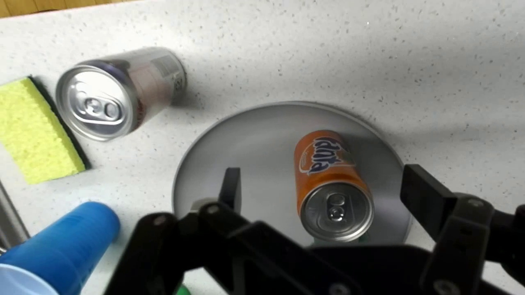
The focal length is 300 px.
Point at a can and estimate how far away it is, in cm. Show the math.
Location: (334, 196)
Endpoints: (296, 188), (365, 184)
Size in the image = √((365 - 296)² + (188 - 184)²) = 69 px
Real size ≈ 5.2 cm
Depth = focal length × real size / size in the image = 300 × 5.2 / 69 = 22.6 cm
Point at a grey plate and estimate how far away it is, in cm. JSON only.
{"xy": [250, 140], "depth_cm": 32.0}
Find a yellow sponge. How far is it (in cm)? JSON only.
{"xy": [37, 142], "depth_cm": 32.3}
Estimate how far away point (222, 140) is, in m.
0.32
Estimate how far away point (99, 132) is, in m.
0.21
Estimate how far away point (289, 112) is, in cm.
30.2
